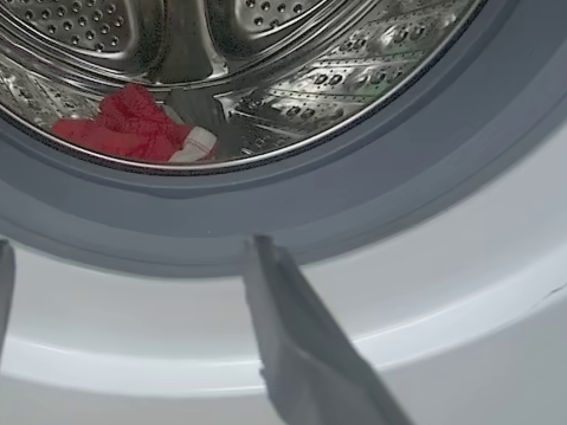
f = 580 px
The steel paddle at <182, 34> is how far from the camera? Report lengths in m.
0.625 meters.
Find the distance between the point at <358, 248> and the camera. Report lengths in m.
0.317 meters.
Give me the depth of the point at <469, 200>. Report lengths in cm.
31.3 centimeters.
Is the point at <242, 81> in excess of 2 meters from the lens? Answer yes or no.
No.
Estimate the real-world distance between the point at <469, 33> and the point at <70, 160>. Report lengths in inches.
8.7 inches.
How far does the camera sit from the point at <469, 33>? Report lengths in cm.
31.7 centimeters.
